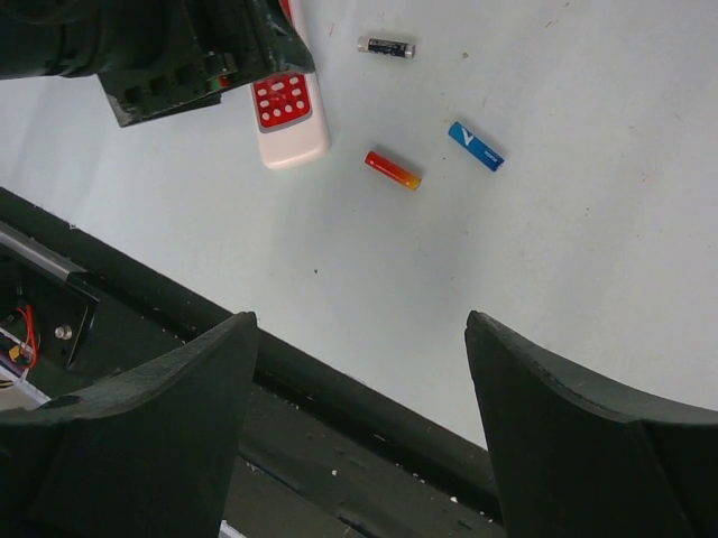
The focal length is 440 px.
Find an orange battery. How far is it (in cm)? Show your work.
Position in the image: (393, 168)
Endpoints: (367, 156), (418, 185)
Size in the image = sqrt((418 - 367)^2 + (185 - 156)^2) = 59 px
True size ≈ 4.2 cm
Distance = focal length * true size / size in the image = 440 * 4.2 / 59 = 31.3 cm
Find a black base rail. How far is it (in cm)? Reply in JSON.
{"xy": [338, 405], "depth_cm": 33.9}
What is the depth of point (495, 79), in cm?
30.0
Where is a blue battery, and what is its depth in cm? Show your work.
Position in the image: (477, 147)
Endpoints: (451, 126), (499, 166)
Size in the image = sqrt((499 - 451)^2 + (166 - 126)^2) = 62 px
True size ≈ 4.3 cm
Distance = focal length * true size / size in the image = 440 * 4.3 / 62 = 30.5 cm
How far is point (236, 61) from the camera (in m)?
0.22
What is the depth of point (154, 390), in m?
0.08
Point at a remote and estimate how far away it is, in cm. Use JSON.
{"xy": [290, 112], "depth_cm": 32.5}
